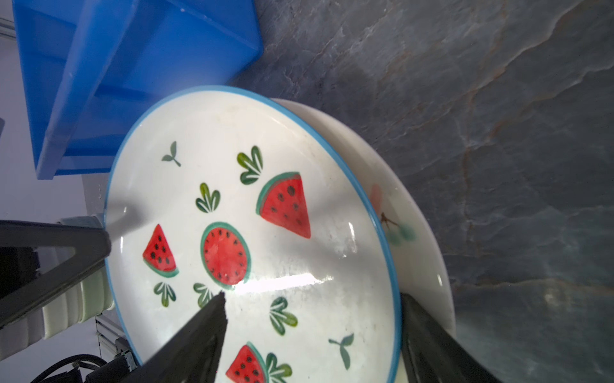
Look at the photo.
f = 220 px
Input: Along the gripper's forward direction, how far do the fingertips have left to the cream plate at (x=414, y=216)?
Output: Approximately 7 mm
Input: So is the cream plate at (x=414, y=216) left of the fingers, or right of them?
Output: Right
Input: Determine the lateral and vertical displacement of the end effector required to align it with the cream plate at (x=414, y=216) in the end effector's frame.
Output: Right by 41 mm; up by 40 mm
